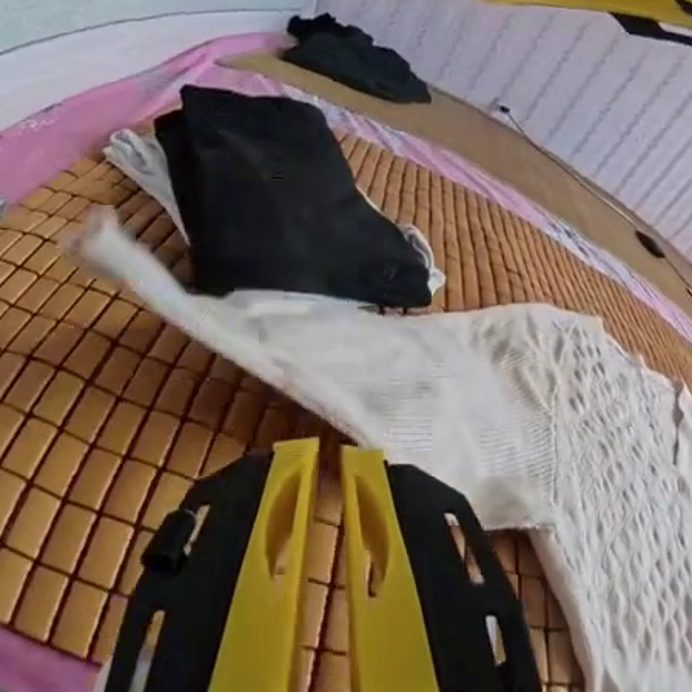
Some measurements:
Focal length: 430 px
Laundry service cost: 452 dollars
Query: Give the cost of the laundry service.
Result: The laundry service costs 452 dollars.
Query: How far from the camera would you say pixel (253, 131) is? I need it in centimeters.
Result: 48.2 centimeters
Query: depth of the beige cardigan @ (578, 441)
I need it in centimeters.
Result: 43.6 centimeters
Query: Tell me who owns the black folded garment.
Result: Can't tell from the photo.
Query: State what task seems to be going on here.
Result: Someone or a robot seems to be folding or sorting clothes with a gripper.
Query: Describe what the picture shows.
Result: A yellow and black gripper points toward a white knitted garment and a folded black garment lying on a brown tiled mat with pink fabric around it.
